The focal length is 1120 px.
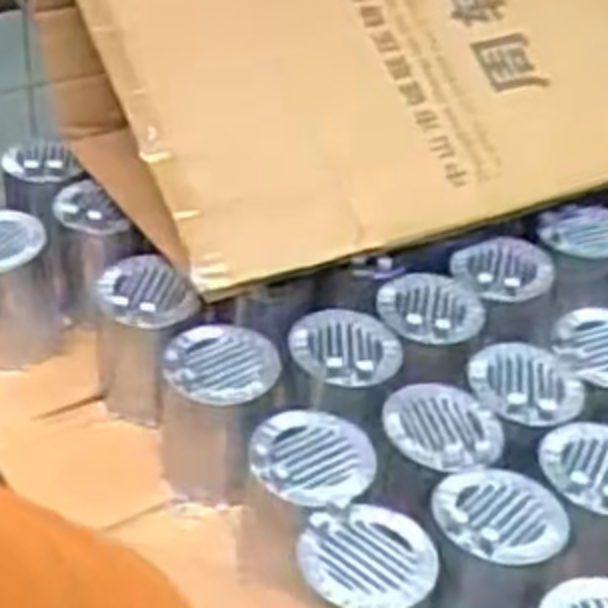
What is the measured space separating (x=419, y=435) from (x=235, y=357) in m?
0.147

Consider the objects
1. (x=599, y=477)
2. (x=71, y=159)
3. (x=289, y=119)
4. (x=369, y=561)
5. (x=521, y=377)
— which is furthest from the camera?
(x=289, y=119)

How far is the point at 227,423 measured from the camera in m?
0.832

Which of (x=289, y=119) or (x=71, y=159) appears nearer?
(x=71, y=159)

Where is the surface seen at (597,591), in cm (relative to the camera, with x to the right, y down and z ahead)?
(18.0, 17.7, 71.2)

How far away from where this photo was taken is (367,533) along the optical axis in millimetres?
738

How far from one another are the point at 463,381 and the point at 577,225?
0.237m

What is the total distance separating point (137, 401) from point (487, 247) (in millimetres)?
331

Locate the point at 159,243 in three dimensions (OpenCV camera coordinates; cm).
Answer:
(-12.5, -5.3, 96.0)

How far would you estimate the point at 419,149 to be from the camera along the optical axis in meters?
1.147

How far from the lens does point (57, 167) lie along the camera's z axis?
1.034 metres

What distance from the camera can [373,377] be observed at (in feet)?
2.786

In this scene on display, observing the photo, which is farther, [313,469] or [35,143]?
[35,143]

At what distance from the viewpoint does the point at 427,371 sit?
85.9 centimetres

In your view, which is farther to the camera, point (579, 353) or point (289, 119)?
point (289, 119)

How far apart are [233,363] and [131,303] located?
109mm

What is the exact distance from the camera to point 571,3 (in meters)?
1.098

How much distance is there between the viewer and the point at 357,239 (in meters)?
0.951

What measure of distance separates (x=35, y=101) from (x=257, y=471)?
20.13 inches

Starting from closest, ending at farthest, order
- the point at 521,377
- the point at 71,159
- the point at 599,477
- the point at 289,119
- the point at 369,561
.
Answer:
the point at 369,561 < the point at 599,477 < the point at 521,377 < the point at 71,159 < the point at 289,119

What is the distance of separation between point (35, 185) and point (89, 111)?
3.52 inches

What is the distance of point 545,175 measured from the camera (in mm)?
1120

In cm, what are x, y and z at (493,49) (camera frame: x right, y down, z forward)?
(17.0, -23.0, 101.8)
